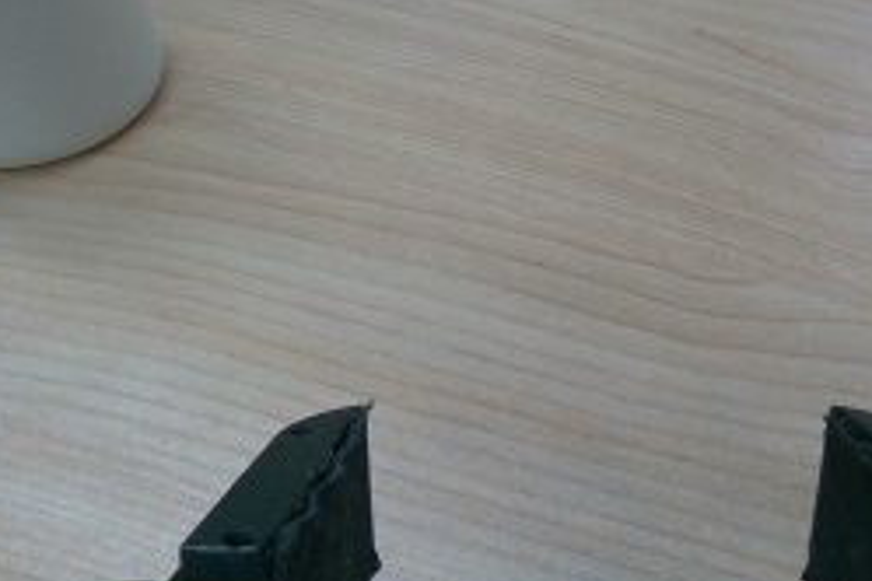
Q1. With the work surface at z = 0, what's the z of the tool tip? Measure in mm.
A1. 32 mm

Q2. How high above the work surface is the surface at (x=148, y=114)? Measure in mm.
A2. 0 mm

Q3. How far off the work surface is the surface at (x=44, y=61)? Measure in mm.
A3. 25 mm

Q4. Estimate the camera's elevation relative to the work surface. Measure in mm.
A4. 130 mm

